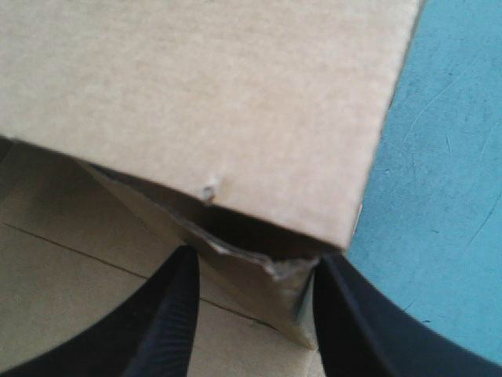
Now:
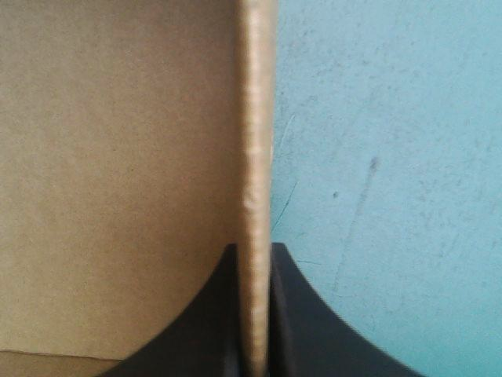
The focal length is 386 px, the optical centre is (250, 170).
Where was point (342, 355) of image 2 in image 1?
on the gripper
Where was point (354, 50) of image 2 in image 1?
out of view
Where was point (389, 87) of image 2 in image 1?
out of view
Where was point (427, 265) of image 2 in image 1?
out of view
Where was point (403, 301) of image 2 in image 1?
out of view
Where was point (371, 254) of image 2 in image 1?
out of view
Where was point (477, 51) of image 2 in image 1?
out of view
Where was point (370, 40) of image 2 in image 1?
out of view
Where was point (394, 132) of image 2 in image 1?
out of view
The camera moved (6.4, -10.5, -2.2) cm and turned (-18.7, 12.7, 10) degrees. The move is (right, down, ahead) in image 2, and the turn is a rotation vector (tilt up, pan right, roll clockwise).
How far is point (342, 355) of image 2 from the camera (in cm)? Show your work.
Match in image 1: it moves with the camera, so can't triangulate
Depth by eye ~ 6.5 cm
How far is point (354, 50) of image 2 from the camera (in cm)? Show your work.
Match in image 1: out of view, so can't triangulate
Depth by eye ~ 29.5 cm
